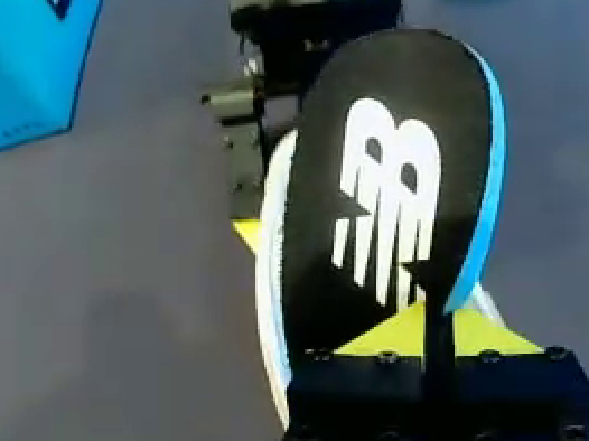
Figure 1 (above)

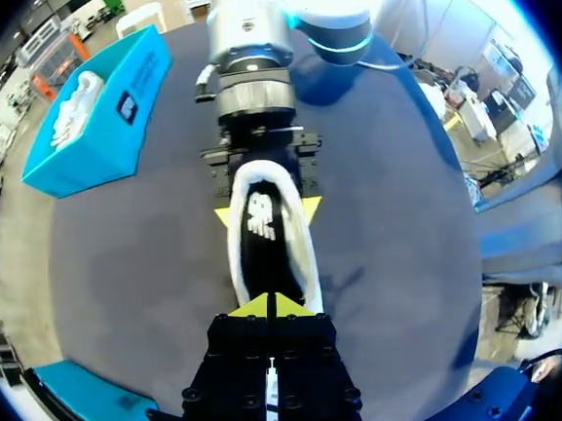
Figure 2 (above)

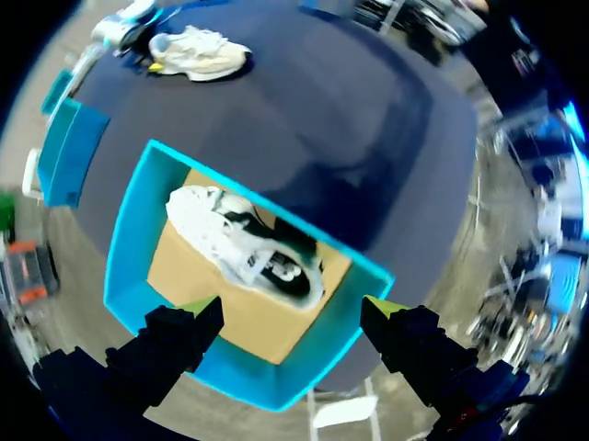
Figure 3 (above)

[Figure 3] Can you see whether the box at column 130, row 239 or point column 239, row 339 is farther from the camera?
point column 239, row 339
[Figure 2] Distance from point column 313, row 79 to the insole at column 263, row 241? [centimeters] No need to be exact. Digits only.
33
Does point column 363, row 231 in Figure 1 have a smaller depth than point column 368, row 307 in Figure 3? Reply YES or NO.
NO
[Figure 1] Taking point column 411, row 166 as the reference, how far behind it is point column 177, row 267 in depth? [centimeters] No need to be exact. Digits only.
19
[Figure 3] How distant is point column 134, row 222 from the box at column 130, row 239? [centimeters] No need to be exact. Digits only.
3
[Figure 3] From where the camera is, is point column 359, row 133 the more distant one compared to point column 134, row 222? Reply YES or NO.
YES
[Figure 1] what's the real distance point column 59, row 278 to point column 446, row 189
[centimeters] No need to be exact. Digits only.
30
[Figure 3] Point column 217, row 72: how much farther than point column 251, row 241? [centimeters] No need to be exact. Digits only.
5
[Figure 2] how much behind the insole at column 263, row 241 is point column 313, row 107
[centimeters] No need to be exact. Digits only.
10
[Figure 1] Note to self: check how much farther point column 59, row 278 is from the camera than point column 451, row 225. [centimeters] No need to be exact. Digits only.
21
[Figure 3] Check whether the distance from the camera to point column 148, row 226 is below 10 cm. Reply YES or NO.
NO
